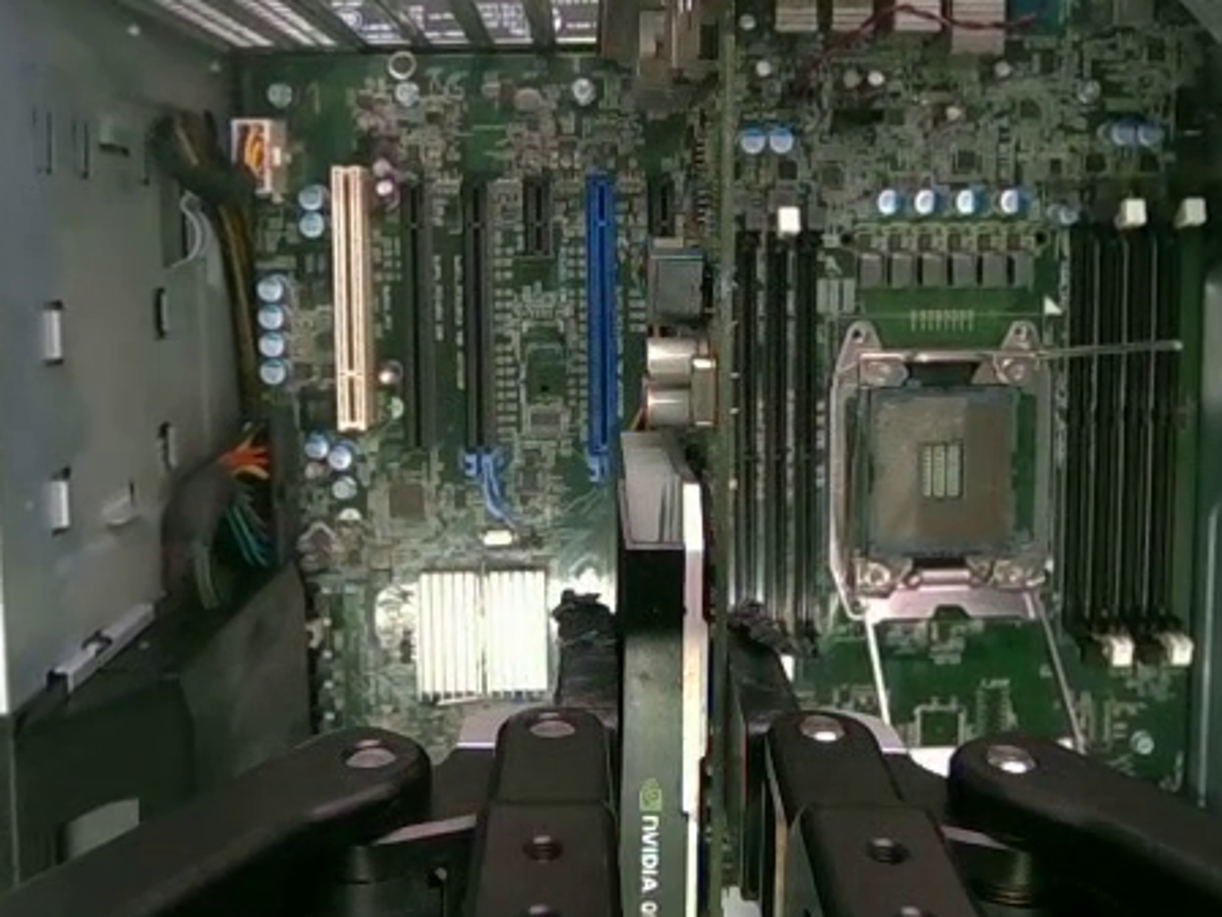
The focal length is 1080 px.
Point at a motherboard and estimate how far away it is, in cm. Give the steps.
Location: (880, 270)
Edge pixels: (260, 372), (1196, 381)
Apparent span = sqrt((1196 - 260)^2 + (381 - 372)^2) = 936 px
Actual span ≈ 31.7 cm
Depth = focal length * actual span / apparent span = 1080 * 31.7 / 936 = 36.6 cm
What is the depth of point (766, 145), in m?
0.357
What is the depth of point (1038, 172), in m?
0.361
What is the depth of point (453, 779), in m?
0.104
